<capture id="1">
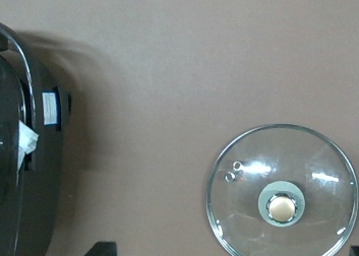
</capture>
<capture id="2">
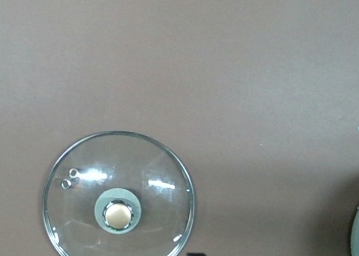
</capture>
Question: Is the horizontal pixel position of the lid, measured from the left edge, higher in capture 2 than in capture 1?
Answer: no

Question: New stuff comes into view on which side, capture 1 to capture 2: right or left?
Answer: right

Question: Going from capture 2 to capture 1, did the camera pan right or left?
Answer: left

